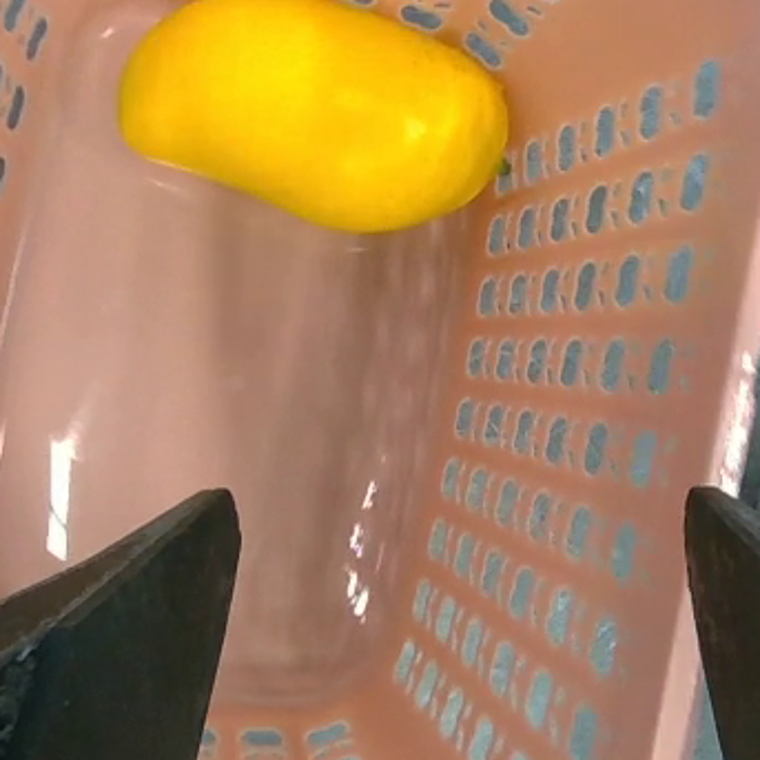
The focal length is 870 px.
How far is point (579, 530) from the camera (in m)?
0.224
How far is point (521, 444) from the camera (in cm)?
26.2
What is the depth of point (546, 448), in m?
0.247
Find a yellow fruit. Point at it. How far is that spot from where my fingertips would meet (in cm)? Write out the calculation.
Where the fingertips would meet: at (456, 504), depth ~ 14.9 cm
Yellow fruit: at (311, 105), depth ~ 25.2 cm
Ahead = object depth - fingertip depth = 25.2 - 14.9 = 10.3 cm
Right of the fingertips ~ -4.4 cm
Down from the fingertips ~ -10.3 cm
Distance = sqrt(ahead**2 + right**2 + down**2) = sqrt(10.3**2 + (-4.4)**2 + (-10.3)**2) = 15.2 cm
